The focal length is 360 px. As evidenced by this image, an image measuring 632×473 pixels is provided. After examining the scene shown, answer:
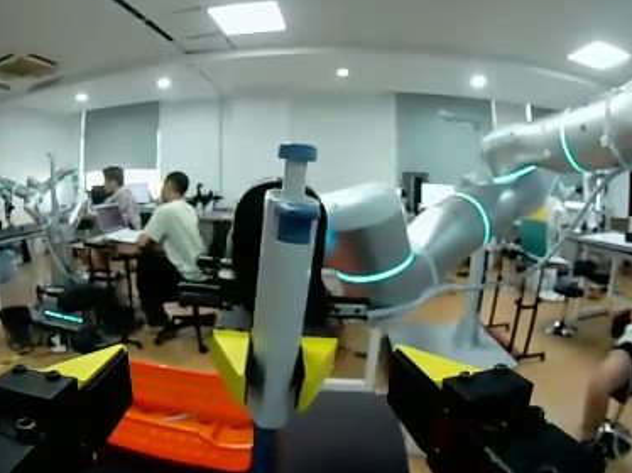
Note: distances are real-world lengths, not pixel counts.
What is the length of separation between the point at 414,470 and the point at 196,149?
515.5 cm

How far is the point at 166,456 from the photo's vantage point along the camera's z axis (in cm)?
42.6

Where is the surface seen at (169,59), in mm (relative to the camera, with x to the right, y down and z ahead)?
(-1583, -1993, 3428)

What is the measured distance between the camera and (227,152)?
16.851 ft

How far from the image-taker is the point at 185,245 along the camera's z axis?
232.1 centimetres

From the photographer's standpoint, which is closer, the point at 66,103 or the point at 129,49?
the point at 129,49

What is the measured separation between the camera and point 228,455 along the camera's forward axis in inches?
16.38

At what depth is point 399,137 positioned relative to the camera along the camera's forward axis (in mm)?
5203

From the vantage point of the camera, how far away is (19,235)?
2329mm

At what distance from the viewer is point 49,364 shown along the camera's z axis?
1761mm

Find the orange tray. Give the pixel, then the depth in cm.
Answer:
(181,414), 55.0 cm

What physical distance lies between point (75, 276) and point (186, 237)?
1.153 meters

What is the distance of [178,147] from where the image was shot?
17.228 ft

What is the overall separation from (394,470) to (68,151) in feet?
22.106

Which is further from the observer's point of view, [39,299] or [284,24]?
[284,24]

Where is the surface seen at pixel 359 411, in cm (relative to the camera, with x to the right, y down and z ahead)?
(9.0, 32.3, 60.9)

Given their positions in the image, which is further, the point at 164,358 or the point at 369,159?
the point at 369,159

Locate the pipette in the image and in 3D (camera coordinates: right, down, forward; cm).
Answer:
[283,288], at (-1.4, 2.2, 15.3)

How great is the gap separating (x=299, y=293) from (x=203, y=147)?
5540 millimetres
